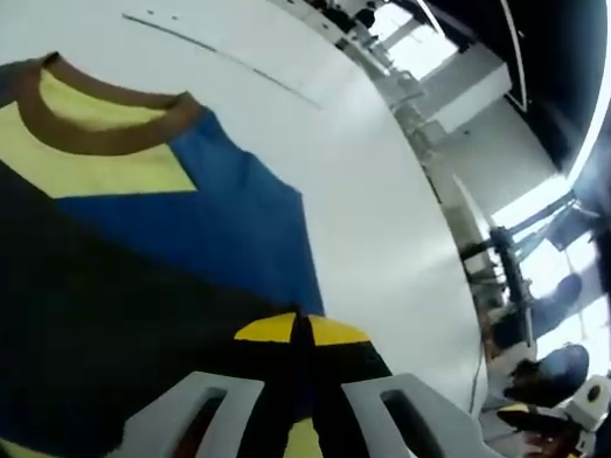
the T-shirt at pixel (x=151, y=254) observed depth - 9.8 centimeters.
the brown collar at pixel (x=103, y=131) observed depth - 9.6 centimeters.
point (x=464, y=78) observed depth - 286.5 centimeters.
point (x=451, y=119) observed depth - 341.4 centimeters.
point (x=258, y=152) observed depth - 18.7 centimeters.
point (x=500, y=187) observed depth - 341.0 centimeters.
